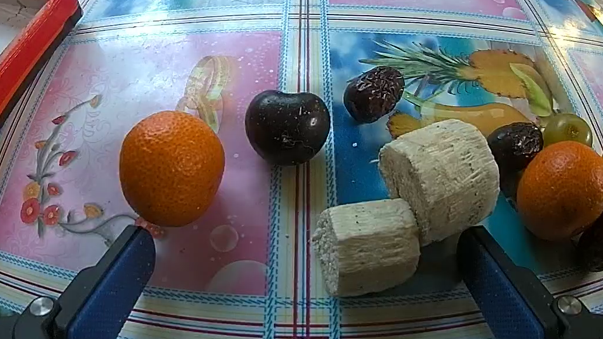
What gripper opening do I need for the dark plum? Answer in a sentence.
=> My estimate is 1.1 inches.
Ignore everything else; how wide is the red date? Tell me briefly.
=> Maybe 0.7 inches.
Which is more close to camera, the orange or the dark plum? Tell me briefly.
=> Closer: the orange
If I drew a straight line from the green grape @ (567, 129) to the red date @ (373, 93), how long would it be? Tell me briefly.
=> About 3.2 inches, straight-line.
